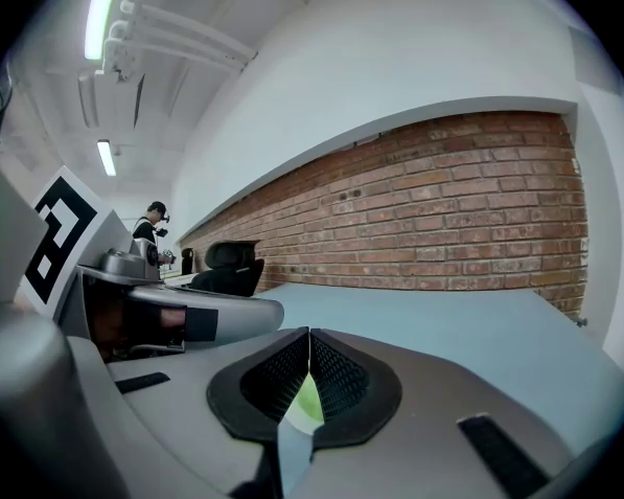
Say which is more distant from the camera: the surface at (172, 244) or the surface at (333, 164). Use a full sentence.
Between the surface at (333, 164) and the surface at (172, 244), the one that lies farther from the camera is the surface at (172, 244).
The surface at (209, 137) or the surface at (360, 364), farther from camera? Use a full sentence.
From the camera's viewpoint, the farther of the surface at (209, 137) and the surface at (360, 364) is the surface at (209, 137).
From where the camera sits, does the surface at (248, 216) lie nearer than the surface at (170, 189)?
yes
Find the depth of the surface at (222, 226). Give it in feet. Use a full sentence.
From the lens, the surface at (222, 226) is about 5.0 feet away.
